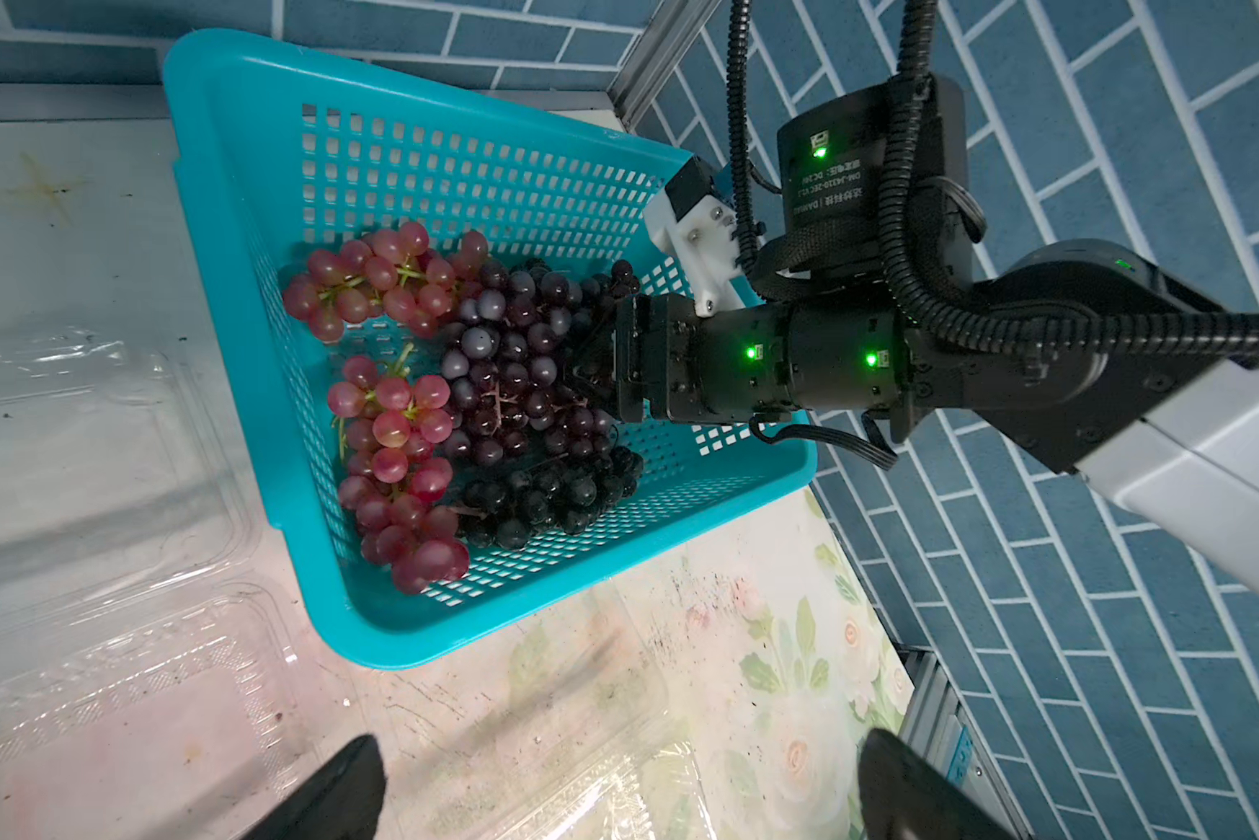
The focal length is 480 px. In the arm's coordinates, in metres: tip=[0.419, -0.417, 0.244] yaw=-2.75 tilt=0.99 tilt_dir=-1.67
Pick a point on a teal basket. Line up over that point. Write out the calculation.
Teal basket: at (326, 146)
Where the gripper would land: (387, 687)
Offset right in the image ≈ -0.081 m
Offset up in the image ≈ 0.244 m
Image right, in the arm's axes = (cos(yaw), sin(yaw)) = (cos(-2.75), sin(-2.75)) = (-0.924, -0.382)
Image up, in the arm's axes = (-sin(yaw), cos(yaw)) = (0.382, -0.924)
Move = offset right × image right + offset up × image up = -0.081 × (-0.924, -0.382) + 0.244 × (0.382, -0.924) = (0.168, -0.195) m
New position = tip + move = (0.419, -0.417) + (0.168, -0.195) = (0.587, -0.612) m
Length of the move = √(0.168² + (-0.195)²) = 0.257 m
Lined up to begin with (within 0.02 m)? 0.257 ≥ 0.02, so no
